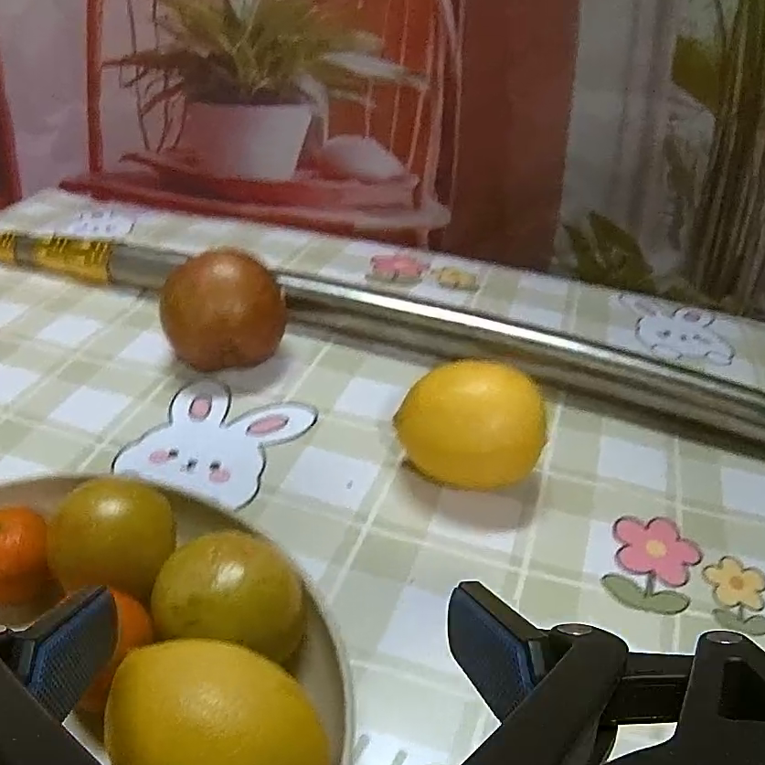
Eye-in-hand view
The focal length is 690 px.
Side to side, the width of the lemon at (474, 419) is about 6.3cm.
The real-world distance between the plate at (322, 667) and the lemon at (474, 419) is approximately 11.9cm.
From the lens, the rod is about 29.4cm away.
